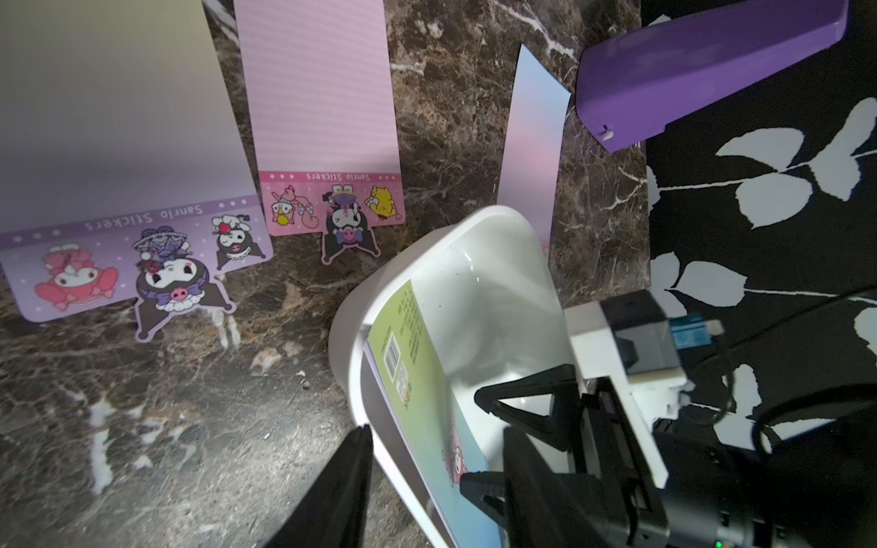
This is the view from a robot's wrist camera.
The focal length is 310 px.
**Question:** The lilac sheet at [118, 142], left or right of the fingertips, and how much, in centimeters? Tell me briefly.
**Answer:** I'd say 14.1 cm left.

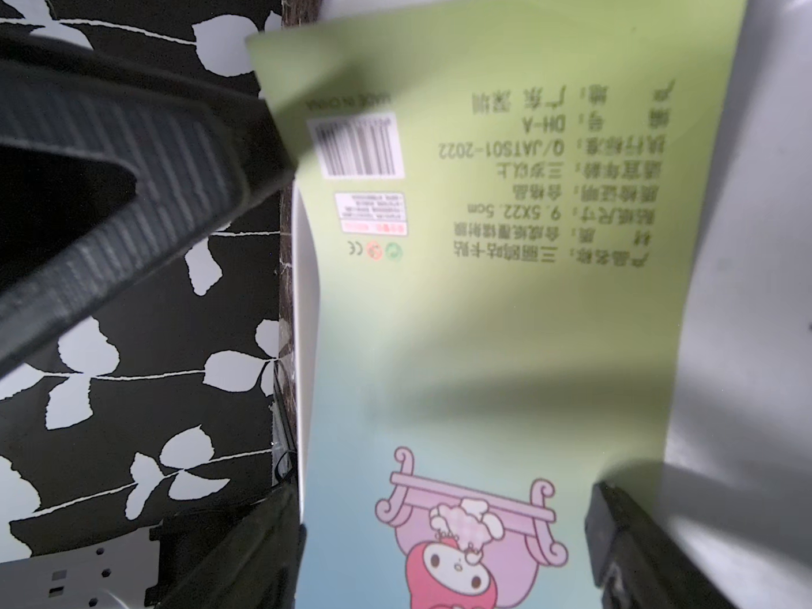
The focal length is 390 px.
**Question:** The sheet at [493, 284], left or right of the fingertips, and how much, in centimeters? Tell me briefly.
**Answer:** I'd say 1.0 cm right.

